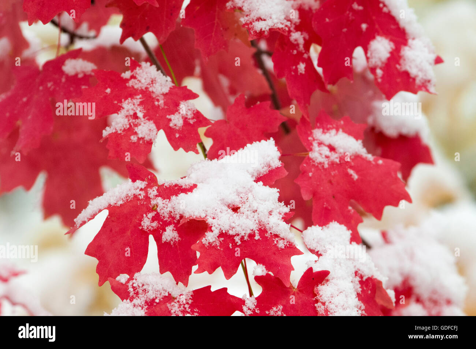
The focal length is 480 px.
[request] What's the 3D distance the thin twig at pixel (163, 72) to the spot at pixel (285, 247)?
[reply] The Euclidean distance from the thin twig at pixel (163, 72) to the spot at pixel (285, 247) measures 7.7 cm.
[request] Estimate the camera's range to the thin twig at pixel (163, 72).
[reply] Measured from the camera, the thin twig at pixel (163, 72) is 17.1 cm away.
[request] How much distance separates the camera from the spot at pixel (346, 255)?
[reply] The spot at pixel (346, 255) sits 15.5 cm from the camera.
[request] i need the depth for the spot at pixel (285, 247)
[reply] The distance from the camera to the spot at pixel (285, 247) is 13.8 cm.
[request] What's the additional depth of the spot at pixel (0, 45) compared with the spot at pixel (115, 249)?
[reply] Compared with the spot at pixel (115, 249), the spot at pixel (0, 45) is farther from the lens by 7.8 cm.
